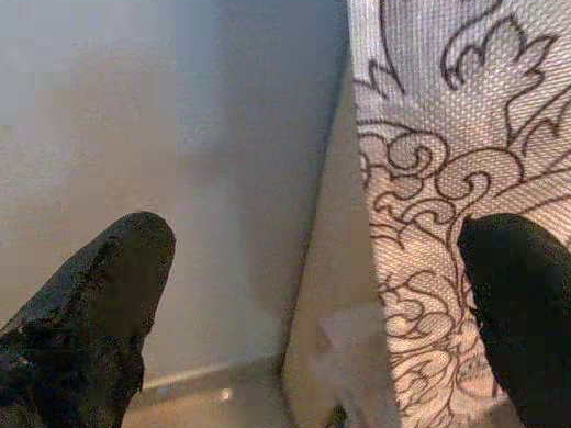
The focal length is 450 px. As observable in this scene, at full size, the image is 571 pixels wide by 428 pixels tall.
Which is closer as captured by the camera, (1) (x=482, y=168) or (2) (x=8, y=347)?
(2) (x=8, y=347)

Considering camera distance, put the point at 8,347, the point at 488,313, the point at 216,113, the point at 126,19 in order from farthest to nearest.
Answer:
the point at 216,113 > the point at 126,19 > the point at 488,313 > the point at 8,347

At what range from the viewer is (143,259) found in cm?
8.9

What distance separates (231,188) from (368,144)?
9.88 inches

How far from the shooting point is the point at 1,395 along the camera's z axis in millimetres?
56

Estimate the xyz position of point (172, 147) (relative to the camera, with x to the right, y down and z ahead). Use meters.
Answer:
(-0.081, -0.048, 0.319)

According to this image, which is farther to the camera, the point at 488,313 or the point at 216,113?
the point at 216,113

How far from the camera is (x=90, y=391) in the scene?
67mm

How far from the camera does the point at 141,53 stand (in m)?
0.251

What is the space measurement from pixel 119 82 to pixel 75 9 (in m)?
0.050

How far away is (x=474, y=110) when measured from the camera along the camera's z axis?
12.3 cm

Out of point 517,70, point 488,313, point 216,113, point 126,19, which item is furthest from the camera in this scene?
point 216,113

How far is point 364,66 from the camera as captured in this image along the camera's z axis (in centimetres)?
12.3

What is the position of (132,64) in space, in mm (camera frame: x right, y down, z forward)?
(-90, -88, 256)

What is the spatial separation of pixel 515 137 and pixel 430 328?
7.6 centimetres

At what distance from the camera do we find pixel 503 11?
11.0cm

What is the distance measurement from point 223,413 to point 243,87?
703 millimetres

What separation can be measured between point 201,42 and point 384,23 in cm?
16.4

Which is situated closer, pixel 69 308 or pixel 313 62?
pixel 69 308

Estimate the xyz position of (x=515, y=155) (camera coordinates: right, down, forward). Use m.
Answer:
(0.068, -0.018, 0.132)

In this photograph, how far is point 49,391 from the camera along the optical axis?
61 mm

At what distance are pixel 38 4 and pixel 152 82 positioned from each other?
0.235 feet

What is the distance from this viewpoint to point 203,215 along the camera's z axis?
39.3 centimetres
